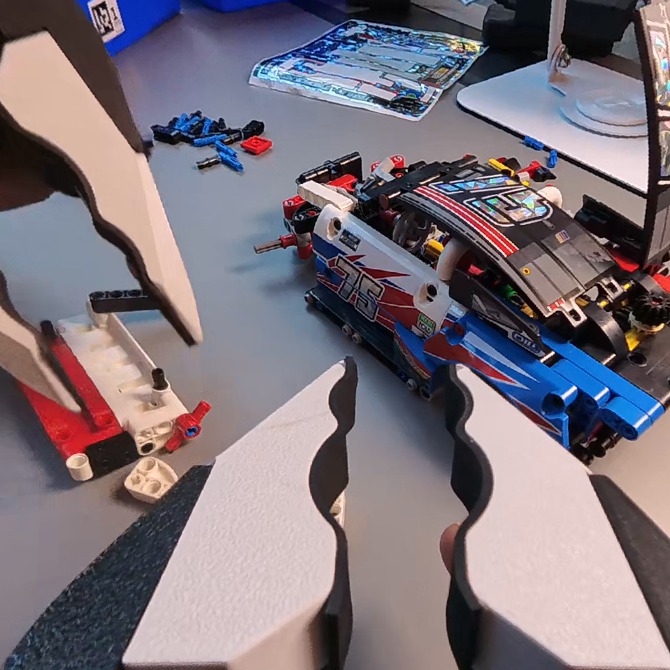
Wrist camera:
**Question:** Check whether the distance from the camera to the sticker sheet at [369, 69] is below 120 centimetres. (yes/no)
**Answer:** yes

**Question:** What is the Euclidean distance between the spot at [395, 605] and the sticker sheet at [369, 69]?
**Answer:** around 47.5 centimetres

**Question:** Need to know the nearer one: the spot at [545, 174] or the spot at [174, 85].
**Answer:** the spot at [545, 174]

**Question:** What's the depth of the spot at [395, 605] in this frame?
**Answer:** around 16.5 centimetres

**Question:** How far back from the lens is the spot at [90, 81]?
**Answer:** around 19.1 centimetres

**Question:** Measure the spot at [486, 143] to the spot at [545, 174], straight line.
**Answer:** around 6.5 centimetres

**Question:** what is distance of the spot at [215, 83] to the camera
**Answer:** around 51.1 centimetres

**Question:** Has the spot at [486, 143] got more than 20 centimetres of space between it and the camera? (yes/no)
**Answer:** yes

